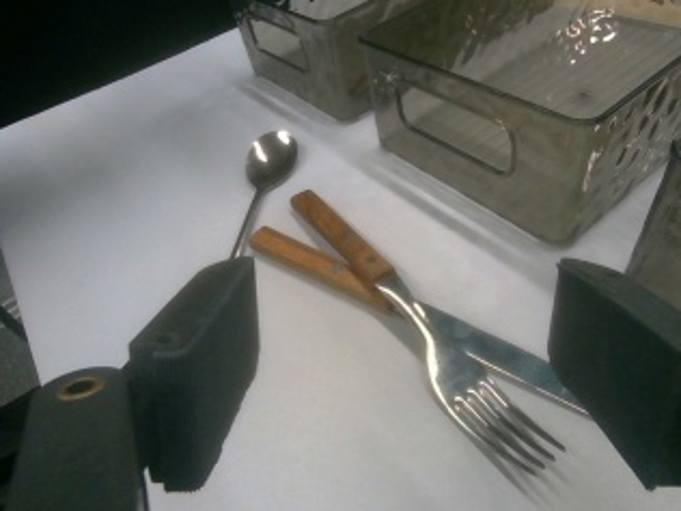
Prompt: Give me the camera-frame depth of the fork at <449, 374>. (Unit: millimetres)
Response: 203

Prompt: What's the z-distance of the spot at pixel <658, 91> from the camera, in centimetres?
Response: 20.0

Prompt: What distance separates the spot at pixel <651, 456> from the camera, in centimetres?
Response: 7.0

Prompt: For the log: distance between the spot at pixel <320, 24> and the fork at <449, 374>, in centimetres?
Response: 23.0

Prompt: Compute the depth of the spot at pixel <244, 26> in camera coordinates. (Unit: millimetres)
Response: 398

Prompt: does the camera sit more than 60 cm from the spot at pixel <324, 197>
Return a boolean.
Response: False

